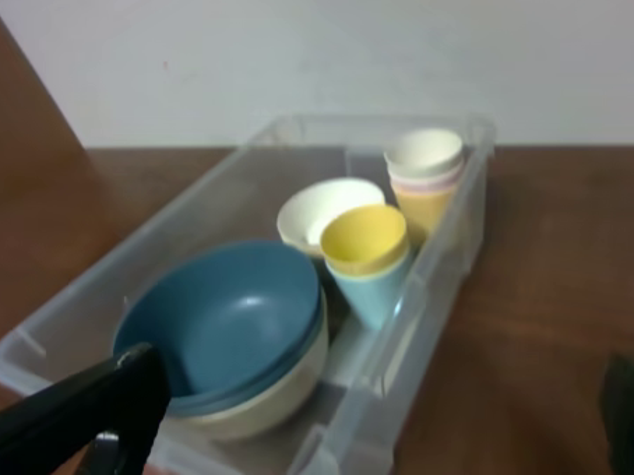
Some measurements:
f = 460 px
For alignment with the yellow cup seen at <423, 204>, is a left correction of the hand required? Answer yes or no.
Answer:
no
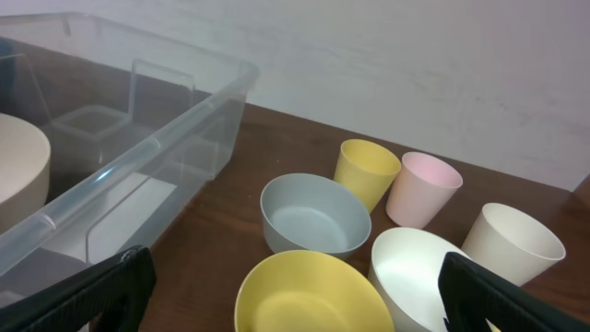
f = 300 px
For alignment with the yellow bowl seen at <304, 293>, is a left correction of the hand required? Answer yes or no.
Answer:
no
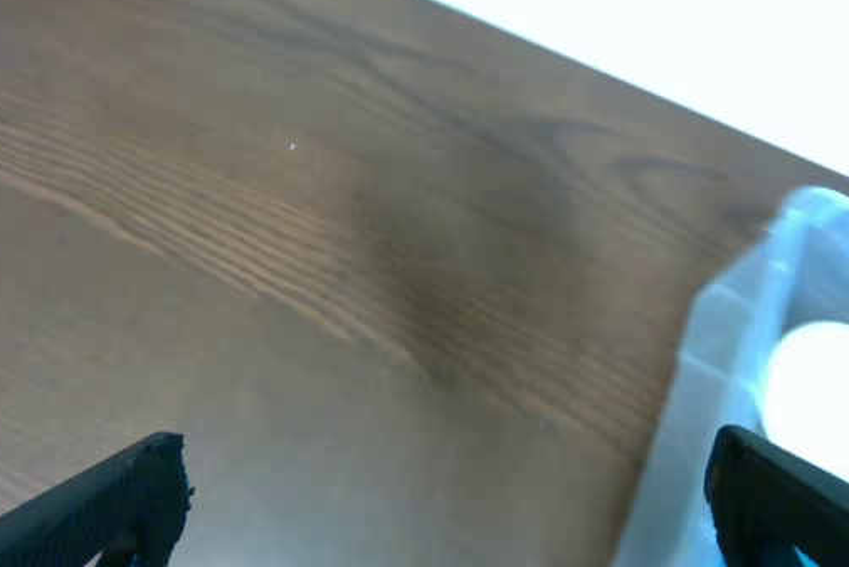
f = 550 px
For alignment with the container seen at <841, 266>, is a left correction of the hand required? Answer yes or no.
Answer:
no
